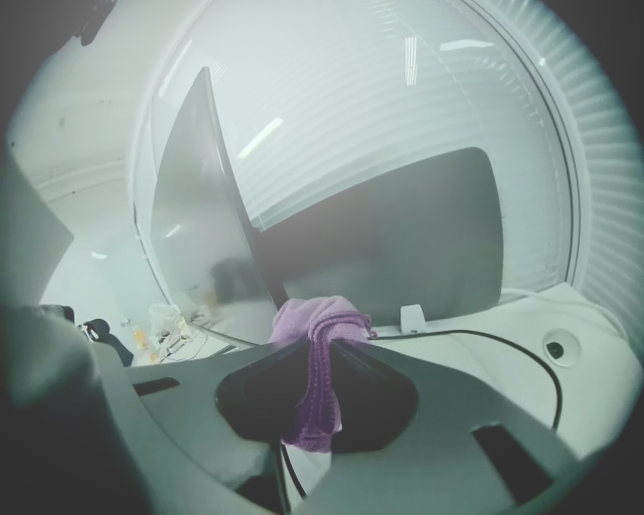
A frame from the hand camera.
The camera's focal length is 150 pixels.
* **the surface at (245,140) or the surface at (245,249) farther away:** the surface at (245,140)
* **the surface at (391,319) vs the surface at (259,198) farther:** the surface at (259,198)
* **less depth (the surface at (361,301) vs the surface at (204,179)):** the surface at (204,179)
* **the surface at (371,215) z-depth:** 197 millimeters
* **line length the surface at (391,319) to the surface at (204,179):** 324 millimeters
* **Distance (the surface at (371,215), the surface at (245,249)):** 161 millimeters
